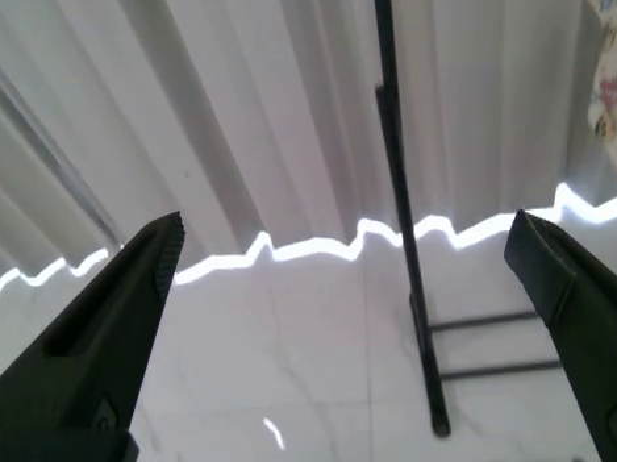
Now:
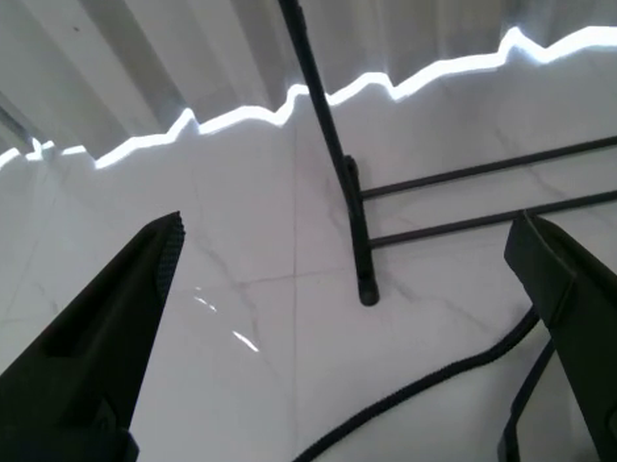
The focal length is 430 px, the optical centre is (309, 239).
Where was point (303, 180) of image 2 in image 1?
[373, 308]
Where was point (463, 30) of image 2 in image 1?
[520, 187]
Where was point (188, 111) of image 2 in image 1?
[264, 234]
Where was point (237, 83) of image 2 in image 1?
[313, 216]
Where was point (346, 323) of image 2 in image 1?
[420, 455]
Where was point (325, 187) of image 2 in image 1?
[394, 316]
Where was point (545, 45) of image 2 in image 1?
[595, 205]
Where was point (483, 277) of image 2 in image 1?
[549, 420]
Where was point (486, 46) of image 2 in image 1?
[544, 201]
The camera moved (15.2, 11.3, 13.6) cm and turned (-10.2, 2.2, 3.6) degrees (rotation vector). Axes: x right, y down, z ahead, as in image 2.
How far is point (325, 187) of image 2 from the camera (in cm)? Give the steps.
In image 1: (394, 316)
Lens distortion: small
With the camera's turn undone = (394, 316) rotated by (10.2, -2.2, -3.6) degrees = (378, 234)
Shift in x = 378 - 325 = 53 px
Pixels from centre = 378 - 309 = 69 px
Depth = (focal length * move right - pixels from centre * move ahead) / shift = (430 * 15.2 - 69 * 13.6) / 53 = (6536 - 938.4) / 53 = 5597.6 / 53 = 105.6 cm
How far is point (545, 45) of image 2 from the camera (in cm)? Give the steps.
In image 1: (595, 205)
Lens distortion: small
With the camera's turn undone = (595, 205) rotated by (10.2, -2.2, -3.6) degrees = (576, 110)
Shift in y = 110 - 45 = 65 px
Pixels from centre = 110 - 239 = -129 px
Depth = (focal length * move down - pixels from centre * move ahead) / shift = (430 * 11.3 - (-129) * 13.6) / 65 = (4859 - (-1754.4)) / 65 = 6613.4 / 65 = 101.7 cm
